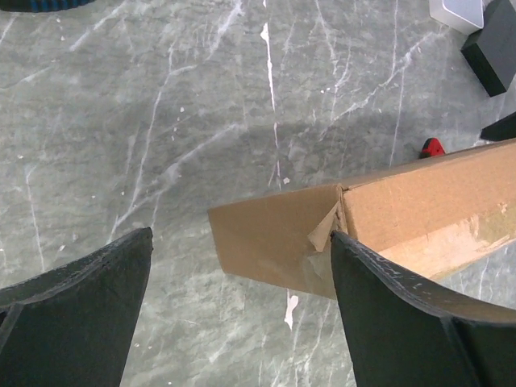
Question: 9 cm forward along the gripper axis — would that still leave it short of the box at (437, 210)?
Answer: Nope

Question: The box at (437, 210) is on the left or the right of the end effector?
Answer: Right

